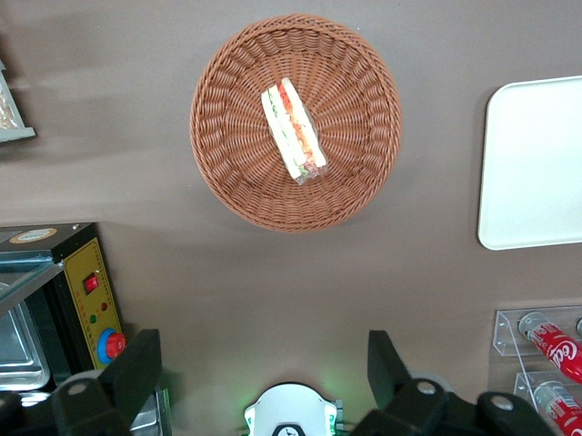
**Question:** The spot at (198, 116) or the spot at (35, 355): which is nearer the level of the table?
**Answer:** the spot at (198, 116)

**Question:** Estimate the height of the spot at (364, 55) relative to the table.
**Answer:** 6.0 cm

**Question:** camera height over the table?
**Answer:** 55.5 cm

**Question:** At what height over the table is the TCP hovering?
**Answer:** 41.9 cm

